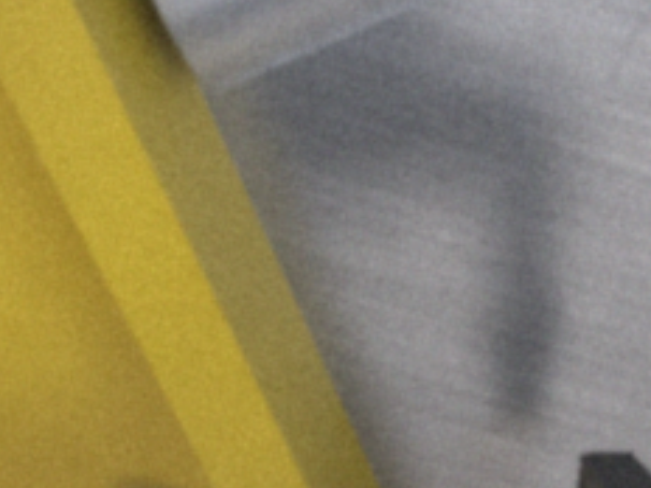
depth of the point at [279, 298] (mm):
125
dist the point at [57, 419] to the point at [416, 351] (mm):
44
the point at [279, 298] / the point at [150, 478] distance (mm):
34
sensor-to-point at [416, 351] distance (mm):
140
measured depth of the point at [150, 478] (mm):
143
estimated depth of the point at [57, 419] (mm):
138
